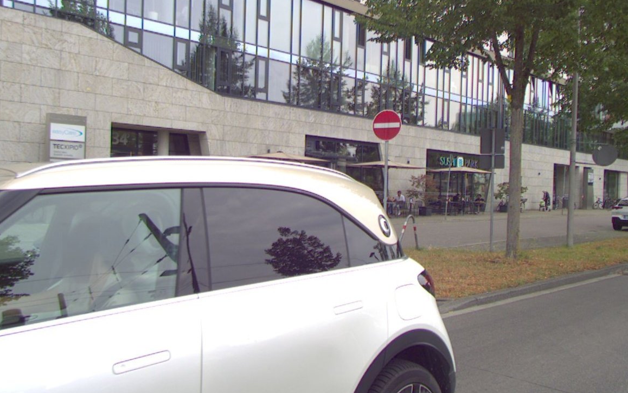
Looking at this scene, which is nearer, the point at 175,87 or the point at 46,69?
the point at 46,69

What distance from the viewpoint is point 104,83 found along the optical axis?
18342mm

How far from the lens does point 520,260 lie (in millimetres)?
11200

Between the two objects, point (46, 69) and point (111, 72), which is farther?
point (111, 72)

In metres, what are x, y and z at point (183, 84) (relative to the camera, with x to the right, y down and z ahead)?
(-5.10, -4.18, 20.47)

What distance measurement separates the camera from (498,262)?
36.4 ft

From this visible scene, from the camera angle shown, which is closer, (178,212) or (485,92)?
(178,212)

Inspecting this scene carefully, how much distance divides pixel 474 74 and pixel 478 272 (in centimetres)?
2808

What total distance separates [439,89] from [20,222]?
33.1 meters

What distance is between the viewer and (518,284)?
28.7 ft

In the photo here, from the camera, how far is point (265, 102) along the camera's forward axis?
2340 centimetres

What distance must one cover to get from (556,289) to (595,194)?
4369 centimetres

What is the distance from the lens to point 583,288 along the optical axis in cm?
917

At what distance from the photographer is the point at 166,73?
20.0 meters

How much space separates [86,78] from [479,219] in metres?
19.5

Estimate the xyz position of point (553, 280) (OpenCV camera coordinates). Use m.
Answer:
(4.00, 1.36, 9.39)

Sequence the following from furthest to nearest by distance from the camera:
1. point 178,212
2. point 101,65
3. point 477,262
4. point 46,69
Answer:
point 101,65 > point 46,69 > point 477,262 > point 178,212

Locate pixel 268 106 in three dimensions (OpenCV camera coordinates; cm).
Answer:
(-203, -381, 2350)

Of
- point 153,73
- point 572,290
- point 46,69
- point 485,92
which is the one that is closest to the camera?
point 572,290

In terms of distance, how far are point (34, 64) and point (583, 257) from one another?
53.7 feet

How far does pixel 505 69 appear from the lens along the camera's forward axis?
11719 mm

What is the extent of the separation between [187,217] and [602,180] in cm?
5596

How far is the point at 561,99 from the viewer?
20992 millimetres
